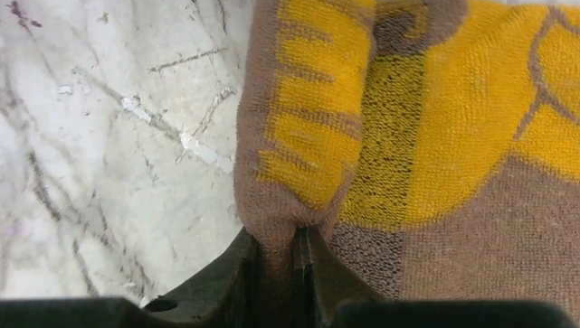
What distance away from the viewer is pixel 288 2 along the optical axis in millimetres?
126

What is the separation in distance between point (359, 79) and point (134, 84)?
9.2 centimetres

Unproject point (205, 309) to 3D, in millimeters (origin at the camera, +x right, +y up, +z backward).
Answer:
(-15, -26, -68)

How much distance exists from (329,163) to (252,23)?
0.053 m

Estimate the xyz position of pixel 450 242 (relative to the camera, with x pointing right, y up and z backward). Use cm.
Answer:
(6.1, -3.0, -14.6)

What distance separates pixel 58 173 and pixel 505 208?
18.1cm

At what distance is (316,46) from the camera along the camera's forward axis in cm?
12.6

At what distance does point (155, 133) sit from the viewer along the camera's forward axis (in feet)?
0.536

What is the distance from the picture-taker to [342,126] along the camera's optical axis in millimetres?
130

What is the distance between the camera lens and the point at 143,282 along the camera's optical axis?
0.168 m

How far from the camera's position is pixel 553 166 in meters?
0.146

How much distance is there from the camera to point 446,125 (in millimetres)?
143

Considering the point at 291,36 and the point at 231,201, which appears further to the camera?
the point at 231,201

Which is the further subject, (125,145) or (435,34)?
(125,145)

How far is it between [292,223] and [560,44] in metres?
0.118

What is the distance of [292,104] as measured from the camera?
0.415 ft

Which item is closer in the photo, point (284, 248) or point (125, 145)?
point (284, 248)

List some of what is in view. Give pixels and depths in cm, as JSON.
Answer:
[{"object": "towel", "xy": [501, 140], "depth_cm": 14.6}]
